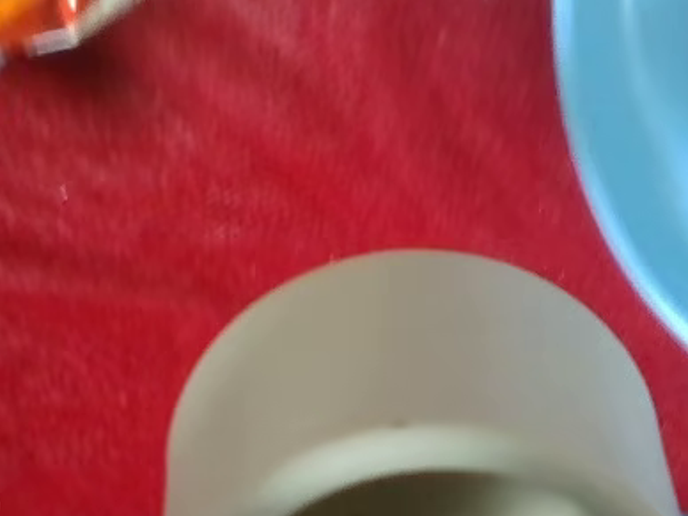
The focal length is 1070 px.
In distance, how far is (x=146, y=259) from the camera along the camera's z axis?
258mm

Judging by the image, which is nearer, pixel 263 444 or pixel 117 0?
pixel 263 444

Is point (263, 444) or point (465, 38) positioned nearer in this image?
point (263, 444)

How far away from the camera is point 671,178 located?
23.0 cm

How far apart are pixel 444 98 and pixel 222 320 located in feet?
0.248

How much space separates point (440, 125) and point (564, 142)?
0.028m

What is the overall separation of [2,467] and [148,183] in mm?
90

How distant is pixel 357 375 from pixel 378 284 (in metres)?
0.016

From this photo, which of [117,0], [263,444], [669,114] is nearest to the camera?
[263,444]

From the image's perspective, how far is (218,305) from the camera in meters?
0.260

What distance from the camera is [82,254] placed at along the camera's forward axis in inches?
10.20

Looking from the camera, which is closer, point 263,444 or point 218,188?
point 263,444

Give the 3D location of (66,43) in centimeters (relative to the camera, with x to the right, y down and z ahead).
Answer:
(-6.0, -4.6, 24.1)

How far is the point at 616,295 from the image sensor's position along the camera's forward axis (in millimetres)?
249

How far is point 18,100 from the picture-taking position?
0.247m

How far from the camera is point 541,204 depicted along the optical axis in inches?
9.56

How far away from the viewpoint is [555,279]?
0.249 m

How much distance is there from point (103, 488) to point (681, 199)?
162 mm

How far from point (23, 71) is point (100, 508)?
0.375 feet

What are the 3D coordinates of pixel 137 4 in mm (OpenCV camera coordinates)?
(-44, -54, 236)

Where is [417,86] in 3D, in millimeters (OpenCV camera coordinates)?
(16, -37, 236)

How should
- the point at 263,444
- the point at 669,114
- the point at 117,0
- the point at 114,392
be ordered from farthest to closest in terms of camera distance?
the point at 114,392 → the point at 669,114 → the point at 117,0 → the point at 263,444

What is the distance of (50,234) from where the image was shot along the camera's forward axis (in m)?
0.258
